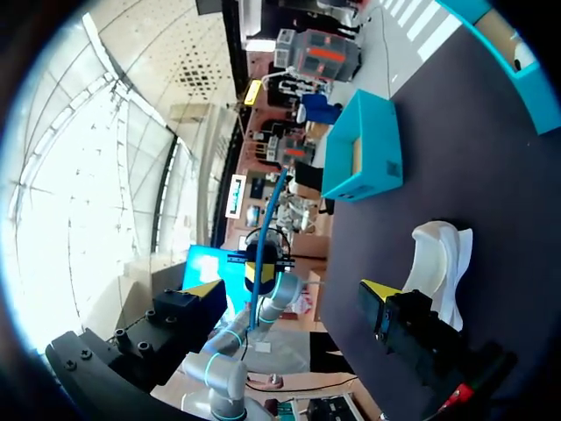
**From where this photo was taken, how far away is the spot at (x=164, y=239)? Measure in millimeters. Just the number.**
5195

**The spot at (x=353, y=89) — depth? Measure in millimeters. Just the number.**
2655

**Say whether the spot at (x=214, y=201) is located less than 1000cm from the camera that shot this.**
yes

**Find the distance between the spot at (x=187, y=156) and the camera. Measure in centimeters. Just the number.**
546.2

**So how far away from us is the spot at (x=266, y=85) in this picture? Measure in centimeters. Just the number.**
482.1

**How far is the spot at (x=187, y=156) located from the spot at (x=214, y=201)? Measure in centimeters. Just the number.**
215.8

